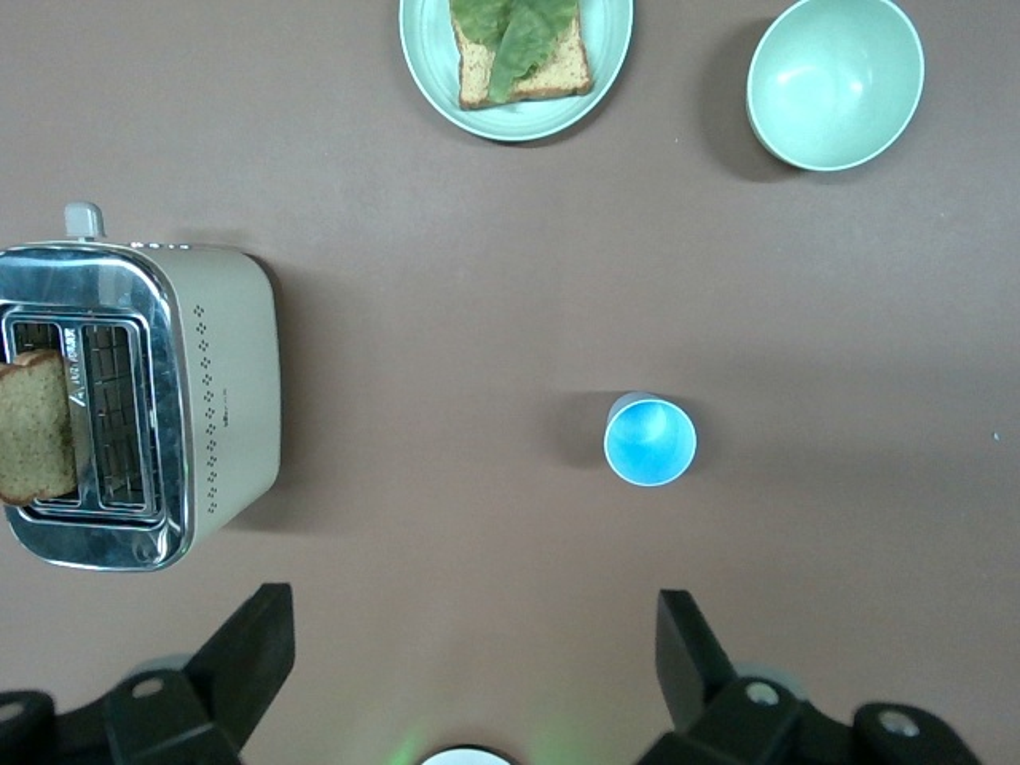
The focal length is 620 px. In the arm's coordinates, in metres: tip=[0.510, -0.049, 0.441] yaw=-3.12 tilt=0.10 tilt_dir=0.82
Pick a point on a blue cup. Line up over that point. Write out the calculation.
Blue cup: at (649, 445)
Spot straight below the gripper: (536, 379)
Error right in the image: about 0.107 m
Error up in the image: about -0.059 m
Image right, in the arm's axes = (cos(yaw), sin(yaw)) = (cos(-3.12), sin(-3.12)) = (-1.000, -0.022)
Image up, in the arm's axes = (-sin(yaw), cos(yaw)) = (0.022, -1.000)
Move = error right * image right + error up * image up = 0.107 * (-1.000, -0.022) + (-0.059) * (0.022, -1.000) = (-0.108, 0.057) m
Target = tip + move = (0.510, -0.049) + (-0.108, 0.057) = (0.402, 0.008) m
Length of the move = sqrt((-0.108)^2 + 0.057^2) = 0.122 m
Already lined up (within 0.02 m)? 0.122 >= 0.02, so no
